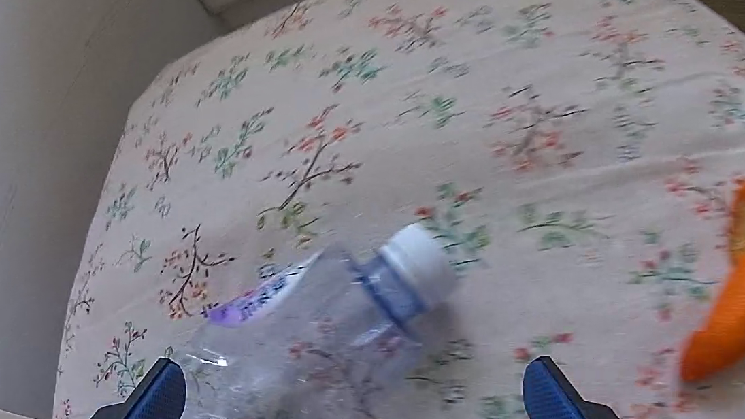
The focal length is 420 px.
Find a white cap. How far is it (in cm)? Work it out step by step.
Location: (418, 259)
Endpoints: (396, 232), (448, 295)
Span in pixels = √((448 - 396)² + (295 - 232)²) = 82 px
Physical span ≈ 3.0 cm
Distance from the camera = focal length · physical span / span in pixels = 420 · 3.0 / 82 = 15.4 cm
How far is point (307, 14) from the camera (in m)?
0.289
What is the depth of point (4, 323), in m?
0.312
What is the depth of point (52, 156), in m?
0.403
